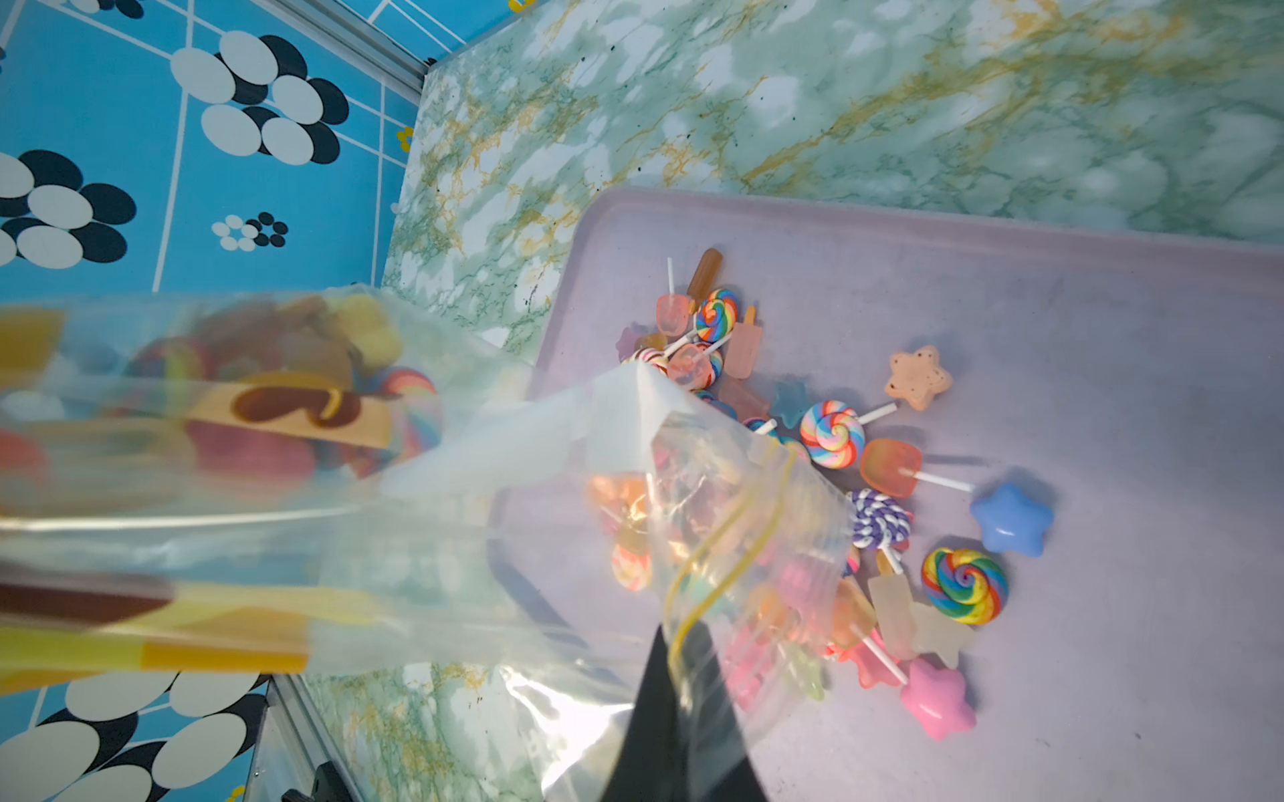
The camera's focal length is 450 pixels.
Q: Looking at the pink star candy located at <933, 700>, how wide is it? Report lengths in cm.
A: about 2.2 cm
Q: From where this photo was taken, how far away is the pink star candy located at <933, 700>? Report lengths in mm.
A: about 163 mm
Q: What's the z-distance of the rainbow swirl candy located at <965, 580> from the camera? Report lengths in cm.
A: about 16.3 cm
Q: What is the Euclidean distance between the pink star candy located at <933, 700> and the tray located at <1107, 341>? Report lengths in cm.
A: about 13.4 cm
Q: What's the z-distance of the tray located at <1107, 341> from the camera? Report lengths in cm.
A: about 15.5 cm
